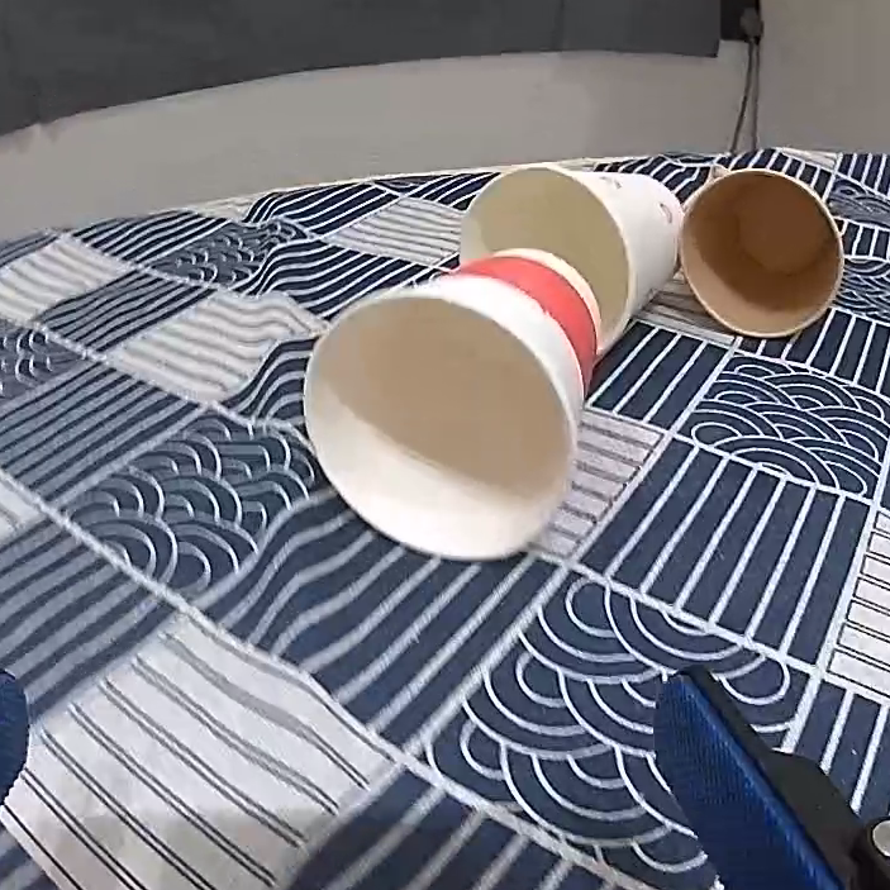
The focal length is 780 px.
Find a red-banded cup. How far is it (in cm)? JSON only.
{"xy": [455, 404], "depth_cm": 19.9}
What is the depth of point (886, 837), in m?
0.06
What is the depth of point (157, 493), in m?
0.25
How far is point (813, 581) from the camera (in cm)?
18.8
